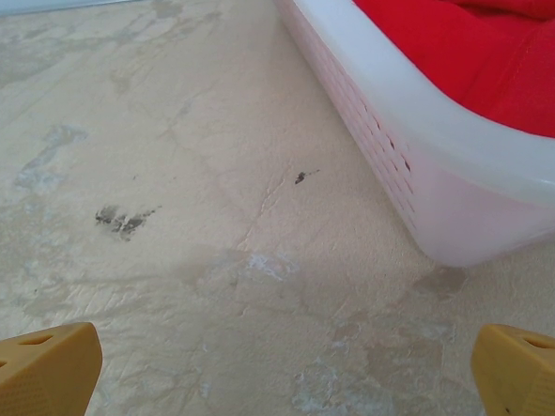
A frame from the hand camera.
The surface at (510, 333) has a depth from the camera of eighty-three millimetres.
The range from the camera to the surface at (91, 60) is three hundred three millimetres.
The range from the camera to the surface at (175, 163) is two hundred twenty millimetres.
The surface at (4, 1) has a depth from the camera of three hundred eighty millimetres.
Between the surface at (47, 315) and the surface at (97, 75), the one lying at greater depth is the surface at (97, 75).
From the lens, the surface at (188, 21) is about three hundred twenty-six millimetres away.
